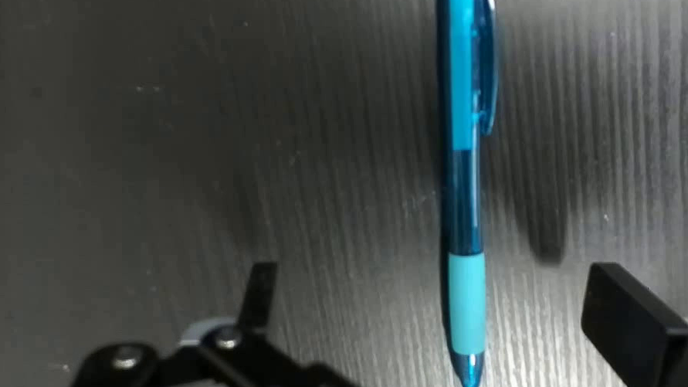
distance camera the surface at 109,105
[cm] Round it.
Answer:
17cm, roughly.
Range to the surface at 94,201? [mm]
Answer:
Maybe 174mm.
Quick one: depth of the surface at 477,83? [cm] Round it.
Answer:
16cm or so.
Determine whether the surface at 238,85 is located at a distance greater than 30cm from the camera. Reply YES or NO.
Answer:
NO.
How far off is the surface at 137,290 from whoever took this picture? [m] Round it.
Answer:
Looks like 0.18m.
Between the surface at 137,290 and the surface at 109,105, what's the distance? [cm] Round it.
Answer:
The distance is about 6cm.
